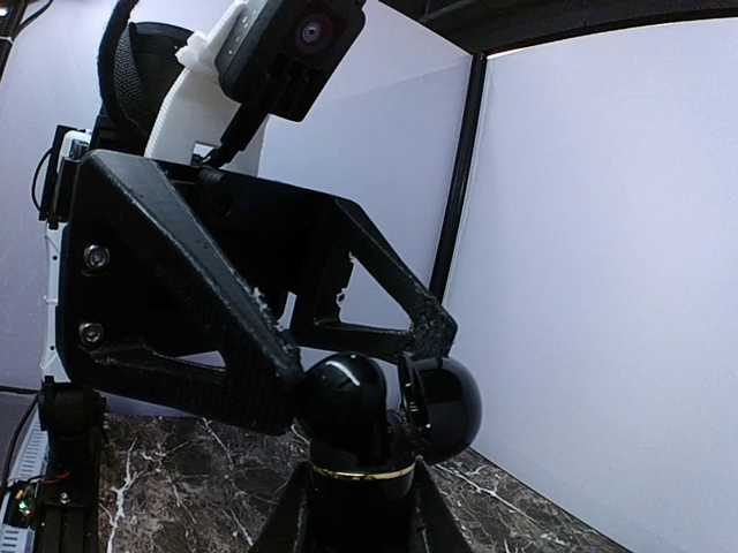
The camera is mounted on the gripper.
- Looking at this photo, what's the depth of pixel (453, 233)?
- Approximately 957 millimetres.
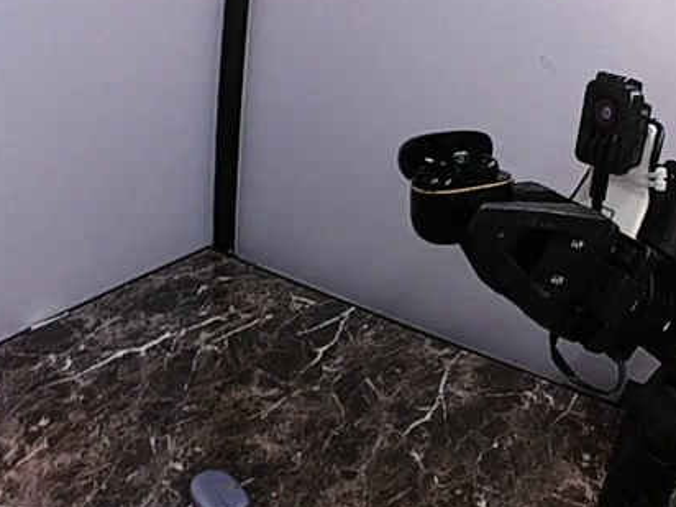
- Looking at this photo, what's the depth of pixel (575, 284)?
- Approximately 272 millimetres.
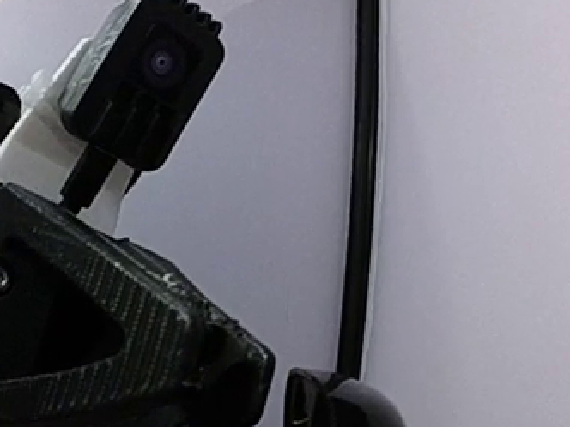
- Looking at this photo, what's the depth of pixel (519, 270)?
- Approximately 687 millimetres.
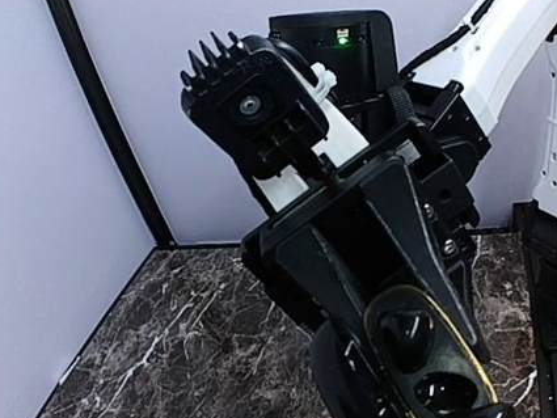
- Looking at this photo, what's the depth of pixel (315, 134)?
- Approximately 161 millimetres.
